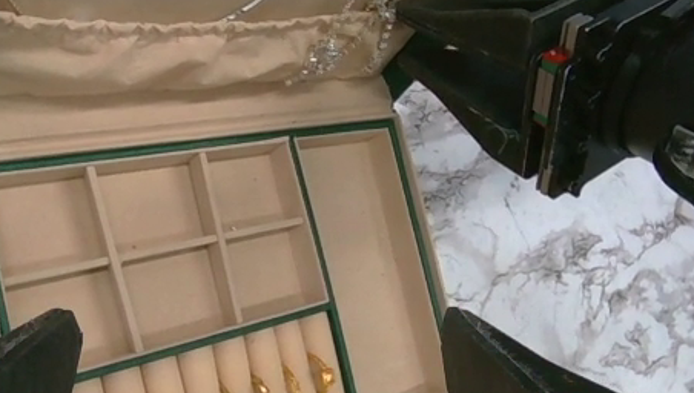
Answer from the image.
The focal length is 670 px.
For this image, determine the depth of the point at (x=8, y=100). Reply in plain English. Answer: As far as I can tell, the point at (x=8, y=100) is 252 mm from the camera.
For this image, determine the depth of the point at (x=407, y=369). Reply in plain English. Answer: As far as I can tell, the point at (x=407, y=369) is 345 mm from the camera.
For this image, determine the depth of the point at (x=601, y=347). Reply in plain English. Answer: As far as I can tell, the point at (x=601, y=347) is 528 mm from the camera.
For this image, determine the depth of the point at (x=309, y=346). Reply in plain English. Answer: As far as I can tell, the point at (x=309, y=346) is 313 mm from the camera.
For this image, determine the depth of the point at (x=630, y=384). Reply in plain English. Answer: As far as I can tell, the point at (x=630, y=384) is 539 mm from the camera.
